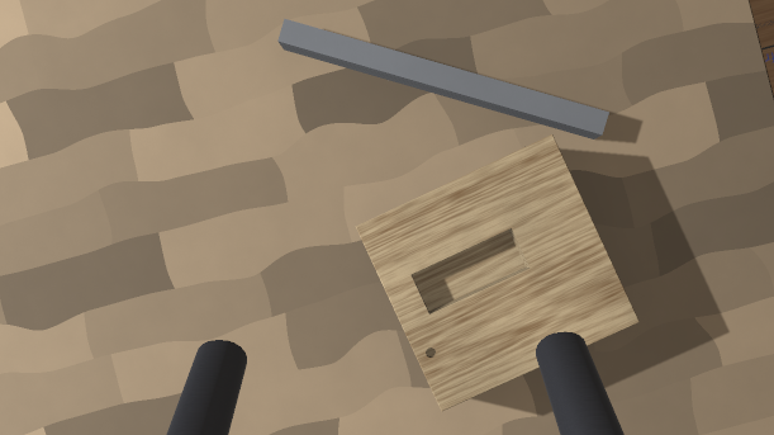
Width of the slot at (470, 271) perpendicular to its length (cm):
3
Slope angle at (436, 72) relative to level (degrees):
0
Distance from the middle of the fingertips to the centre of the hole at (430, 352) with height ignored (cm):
5
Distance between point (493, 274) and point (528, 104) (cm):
12
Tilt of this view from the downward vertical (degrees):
3
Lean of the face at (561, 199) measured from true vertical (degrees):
90
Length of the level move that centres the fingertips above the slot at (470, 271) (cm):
4
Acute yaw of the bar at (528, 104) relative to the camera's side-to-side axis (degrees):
17
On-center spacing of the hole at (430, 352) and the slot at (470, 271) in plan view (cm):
6
